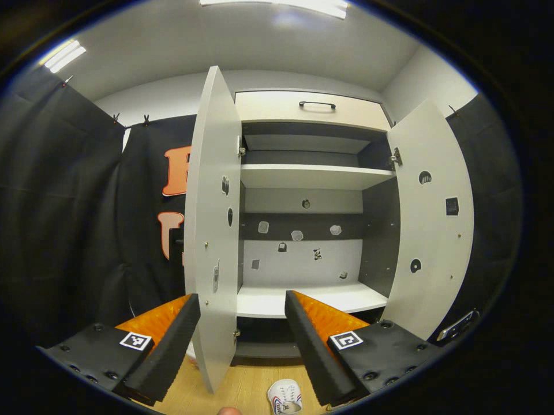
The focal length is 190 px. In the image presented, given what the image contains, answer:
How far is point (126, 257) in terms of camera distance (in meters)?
0.71

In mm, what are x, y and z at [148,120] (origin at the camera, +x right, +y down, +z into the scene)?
(-826, -691, 886)

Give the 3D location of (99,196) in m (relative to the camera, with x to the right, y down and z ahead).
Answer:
(-0.871, -0.071, 0.599)

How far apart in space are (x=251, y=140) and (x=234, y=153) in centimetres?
24.5

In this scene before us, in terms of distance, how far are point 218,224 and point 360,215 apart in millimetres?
599

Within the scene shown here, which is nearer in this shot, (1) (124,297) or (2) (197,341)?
(2) (197,341)

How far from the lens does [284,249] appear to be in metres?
0.67

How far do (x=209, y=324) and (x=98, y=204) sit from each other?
0.89m

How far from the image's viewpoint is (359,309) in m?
0.41

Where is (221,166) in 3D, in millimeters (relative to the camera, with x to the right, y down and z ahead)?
(-93, -82, 302)

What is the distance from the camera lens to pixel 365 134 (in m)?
0.52

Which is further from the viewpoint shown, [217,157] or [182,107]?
[182,107]

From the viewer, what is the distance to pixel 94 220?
1.810 ft

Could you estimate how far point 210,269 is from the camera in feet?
0.78

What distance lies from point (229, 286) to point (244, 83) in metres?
2.05

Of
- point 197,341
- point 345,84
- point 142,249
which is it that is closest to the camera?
point 197,341

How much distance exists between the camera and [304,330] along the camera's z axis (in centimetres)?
8.5

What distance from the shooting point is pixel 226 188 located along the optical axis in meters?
0.33

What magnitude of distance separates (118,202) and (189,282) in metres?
0.98

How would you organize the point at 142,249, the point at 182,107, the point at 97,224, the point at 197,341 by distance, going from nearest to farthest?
1. the point at 197,341
2. the point at 97,224
3. the point at 142,249
4. the point at 182,107

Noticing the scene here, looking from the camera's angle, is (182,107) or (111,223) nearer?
(111,223)

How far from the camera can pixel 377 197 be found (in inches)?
23.23

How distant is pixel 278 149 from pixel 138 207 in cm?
80.4
